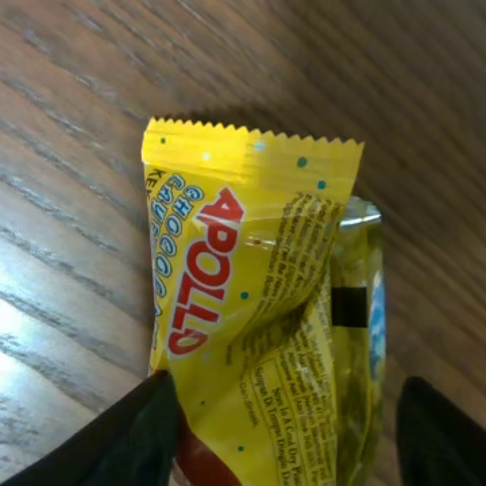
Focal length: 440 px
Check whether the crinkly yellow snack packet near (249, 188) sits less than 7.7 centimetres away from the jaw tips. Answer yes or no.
yes
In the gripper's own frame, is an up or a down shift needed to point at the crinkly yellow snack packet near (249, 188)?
up
